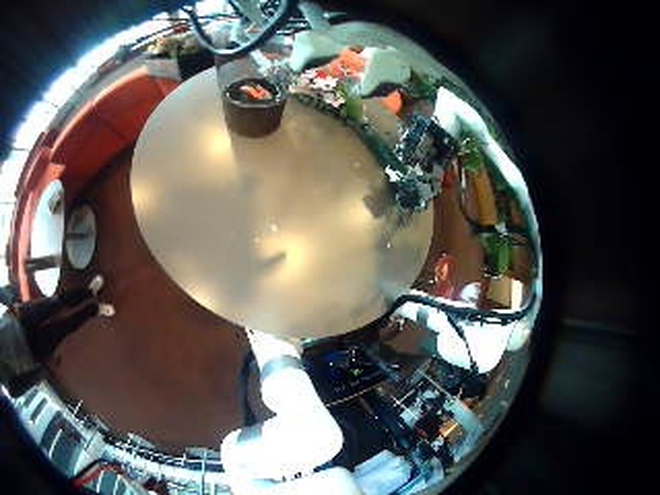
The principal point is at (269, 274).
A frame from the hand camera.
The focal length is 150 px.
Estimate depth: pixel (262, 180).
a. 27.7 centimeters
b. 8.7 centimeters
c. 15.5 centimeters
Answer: a. 27.7 centimeters
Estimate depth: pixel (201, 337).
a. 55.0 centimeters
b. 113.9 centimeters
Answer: b. 113.9 centimeters
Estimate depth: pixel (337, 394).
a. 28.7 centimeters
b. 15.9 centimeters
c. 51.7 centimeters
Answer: a. 28.7 centimeters
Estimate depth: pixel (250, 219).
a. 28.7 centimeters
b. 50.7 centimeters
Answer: a. 28.7 centimeters
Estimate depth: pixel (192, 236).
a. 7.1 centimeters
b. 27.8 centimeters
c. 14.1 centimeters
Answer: b. 27.8 centimeters
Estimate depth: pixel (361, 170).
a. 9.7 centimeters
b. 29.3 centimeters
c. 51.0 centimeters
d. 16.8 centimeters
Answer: b. 29.3 centimeters
